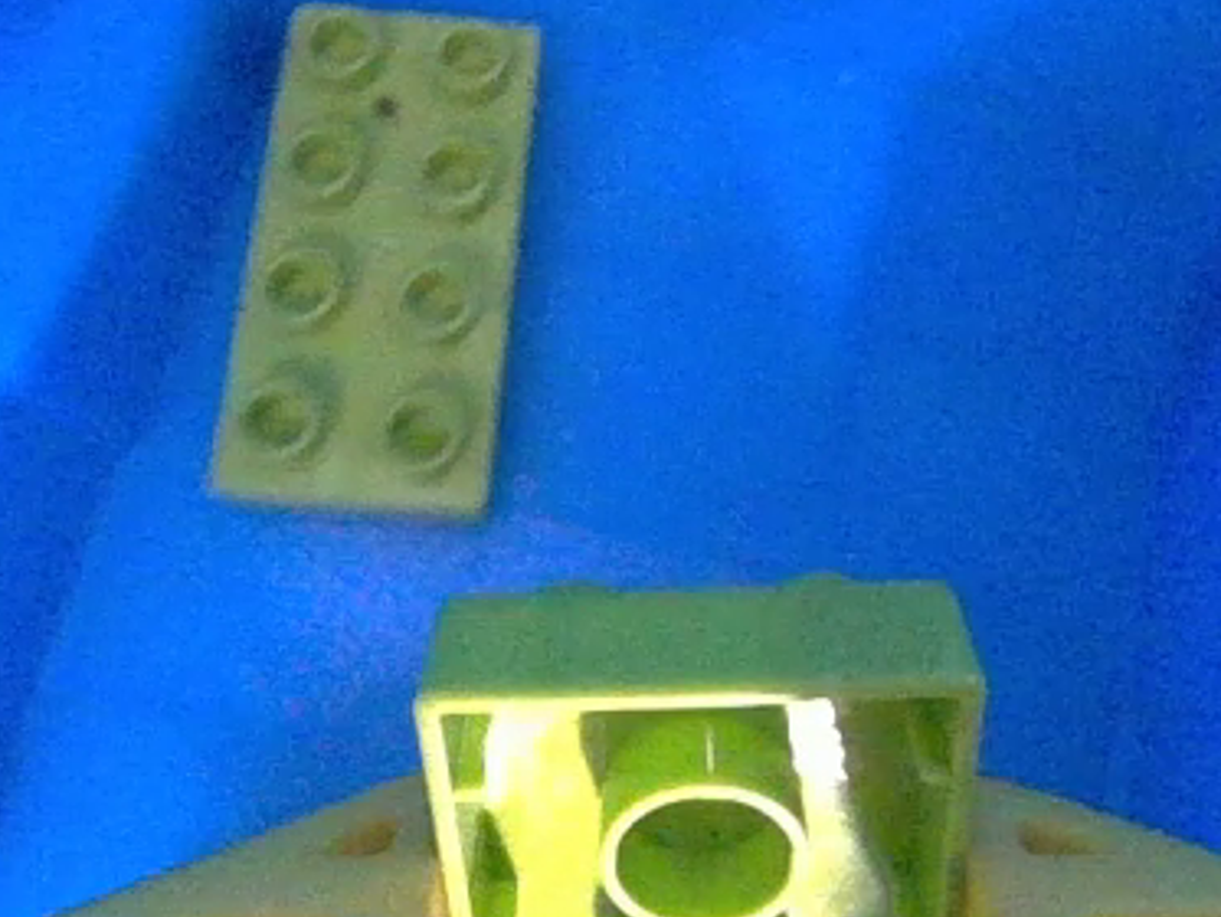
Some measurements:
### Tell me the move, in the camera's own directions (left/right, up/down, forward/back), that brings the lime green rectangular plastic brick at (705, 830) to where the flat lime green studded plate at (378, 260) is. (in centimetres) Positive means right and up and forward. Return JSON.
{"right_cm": -3.9, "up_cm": 4.3, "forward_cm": 7.5}

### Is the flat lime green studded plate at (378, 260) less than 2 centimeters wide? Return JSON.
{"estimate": false}

